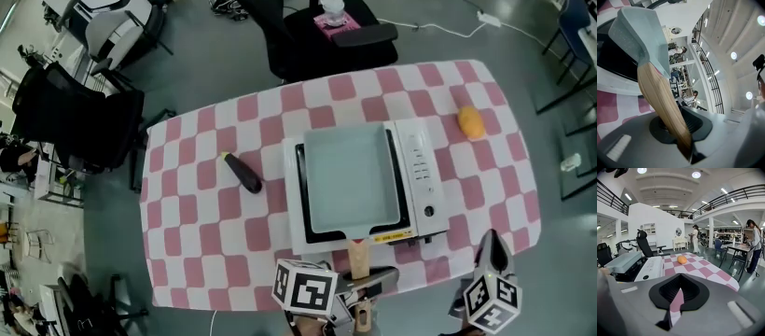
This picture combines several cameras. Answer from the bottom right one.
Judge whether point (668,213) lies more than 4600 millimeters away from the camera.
Nope
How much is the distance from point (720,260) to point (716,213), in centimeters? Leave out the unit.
293.0
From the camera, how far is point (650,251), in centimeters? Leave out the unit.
102.0
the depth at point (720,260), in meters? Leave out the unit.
1.716
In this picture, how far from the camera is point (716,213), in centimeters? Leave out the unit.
225.5
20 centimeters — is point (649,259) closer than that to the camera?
Nope
